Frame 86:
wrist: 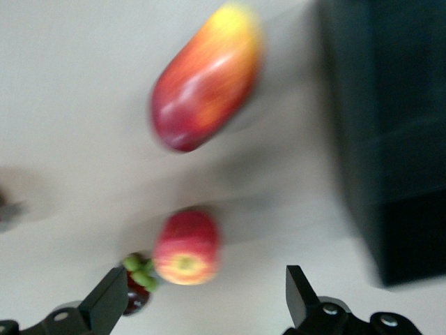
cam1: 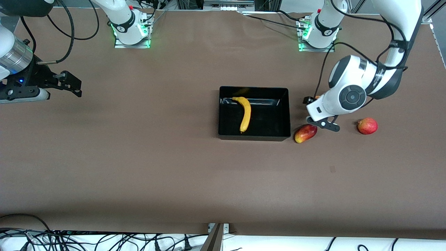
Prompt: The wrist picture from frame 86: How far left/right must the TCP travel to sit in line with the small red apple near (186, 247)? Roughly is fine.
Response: Left 3 cm

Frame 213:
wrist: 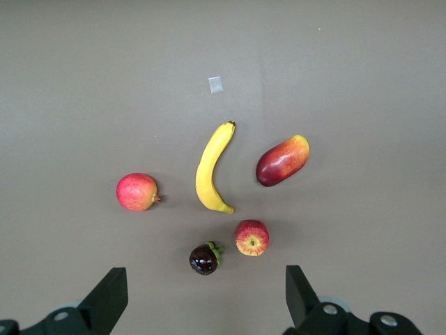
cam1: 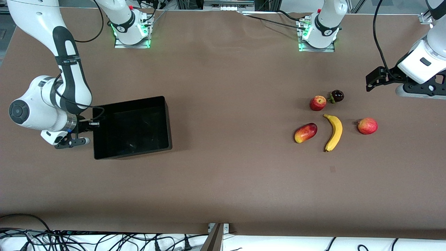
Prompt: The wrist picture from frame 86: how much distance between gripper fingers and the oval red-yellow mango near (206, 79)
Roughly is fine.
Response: 13 cm

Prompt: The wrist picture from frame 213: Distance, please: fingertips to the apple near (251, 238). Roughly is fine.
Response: 36 cm

